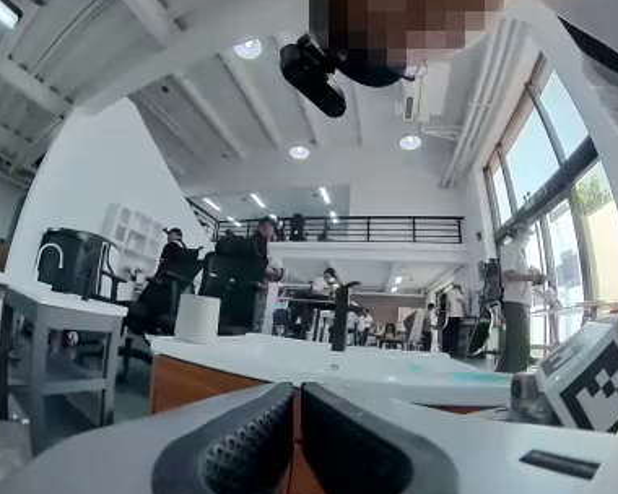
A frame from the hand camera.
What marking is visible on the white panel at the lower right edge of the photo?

A black-and-white checkered pattern

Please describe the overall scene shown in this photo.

The photo shows a bright, high-ceilinged interior with a railed upper level and tall windows on the right. Several people are standing or working in the background, with dark office chairs on the left. In the foreground, two dark gripper fingers point towards a white-topped surface with a basin and a black tap.

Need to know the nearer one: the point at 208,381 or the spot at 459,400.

the spot at 459,400

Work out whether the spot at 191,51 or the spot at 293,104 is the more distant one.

It would be the spot at 293,104.

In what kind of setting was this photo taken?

It was taken indoors, in a large, open workspace with white walls and a high ceiling.

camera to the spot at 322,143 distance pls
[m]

Roughly 7.73 meters.

